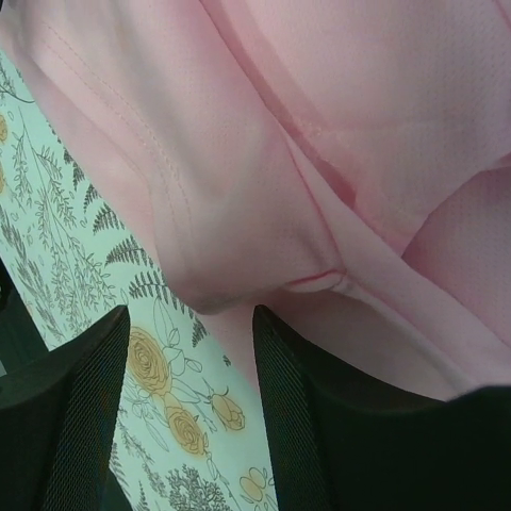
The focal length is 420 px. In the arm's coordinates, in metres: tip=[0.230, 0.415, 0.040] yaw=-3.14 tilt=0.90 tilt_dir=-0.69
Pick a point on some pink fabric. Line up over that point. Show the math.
Pink fabric: pixel (356, 148)
Going straight down, the gripper lands at: (228, 295)
Error right in the image ≈ 0.044 m
Error up in the image ≈ 0.059 m
Image right, in the arm's axes = (cos(yaw), sin(yaw)) = (cos(-3.14), sin(-3.14)) = (-1.000, -0.002)
Image up, in the arm's axes = (-sin(yaw), cos(yaw)) = (0.002, -1.000)
Move = error right × image right + error up × image up = 0.044 × (-1.000, -0.002) + 0.059 × (0.002, -1.000) = (-0.044, -0.059) m
Goal = tip + move = (0.230, 0.415) + (-0.044, -0.059) = (0.186, 0.356) m
Length of the move = √((-0.044)² + (-0.059)²) = 0.074 m
Lined up already (within 0.02 m)? 0.074 ≥ 0.02, so no
